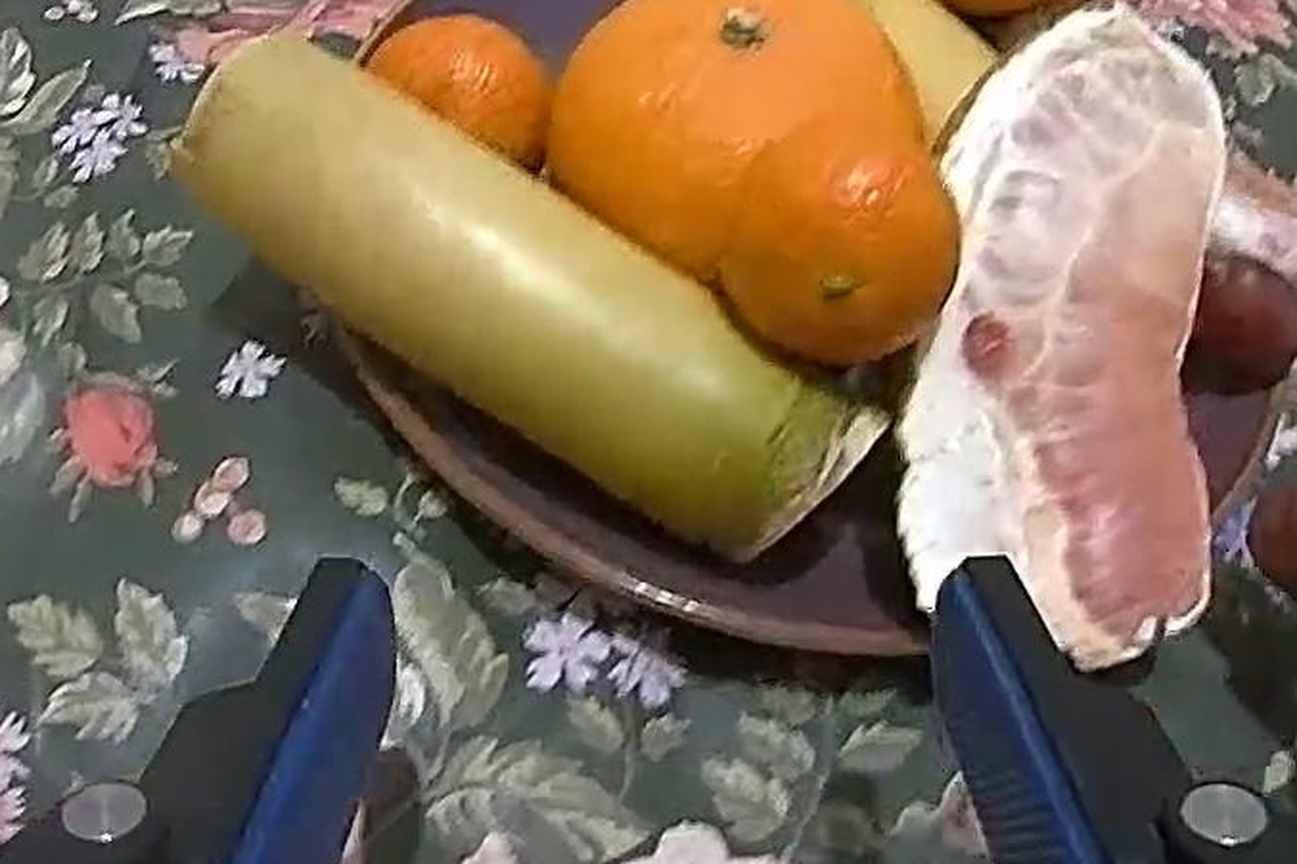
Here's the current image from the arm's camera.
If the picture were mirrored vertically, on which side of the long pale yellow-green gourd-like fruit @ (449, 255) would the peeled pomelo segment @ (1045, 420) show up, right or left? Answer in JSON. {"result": "right"}
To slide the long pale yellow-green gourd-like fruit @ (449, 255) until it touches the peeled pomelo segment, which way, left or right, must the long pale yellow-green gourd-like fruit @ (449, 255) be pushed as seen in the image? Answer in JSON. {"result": "right"}
